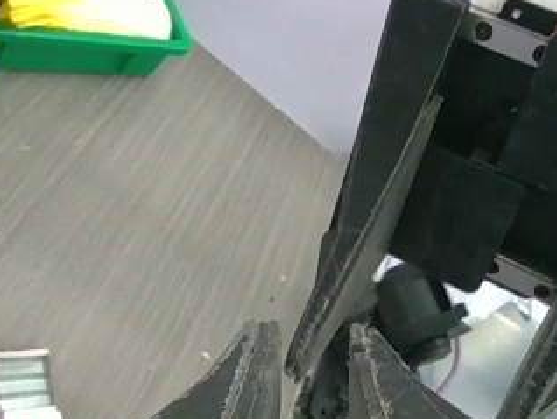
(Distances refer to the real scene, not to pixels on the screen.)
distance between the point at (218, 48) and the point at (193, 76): 3 inches
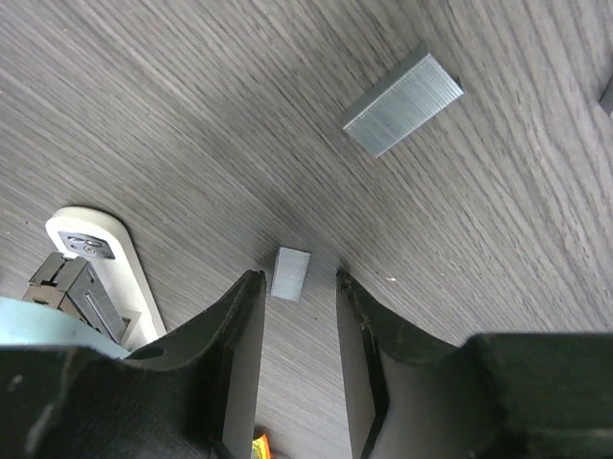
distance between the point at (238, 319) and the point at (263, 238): 2 inches
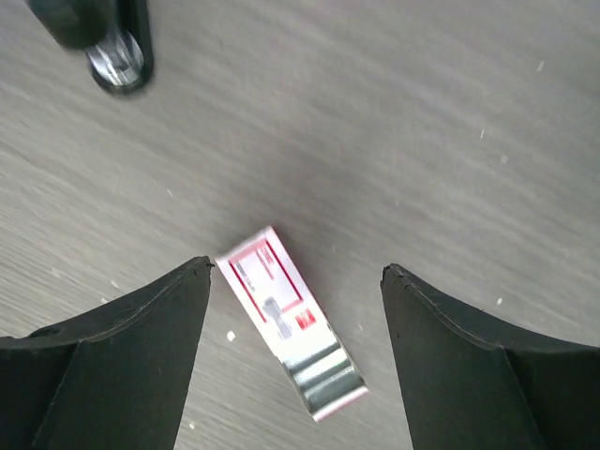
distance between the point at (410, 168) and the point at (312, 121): 3 inches
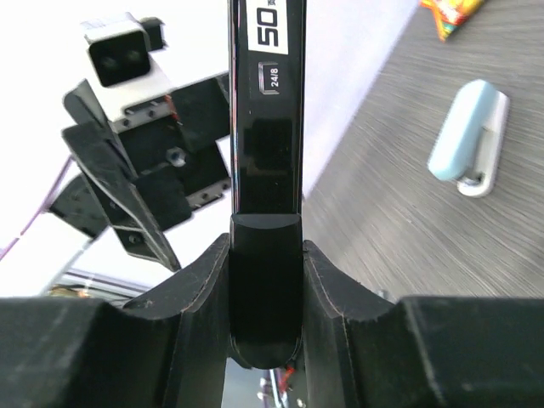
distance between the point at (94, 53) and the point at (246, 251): 8 inches
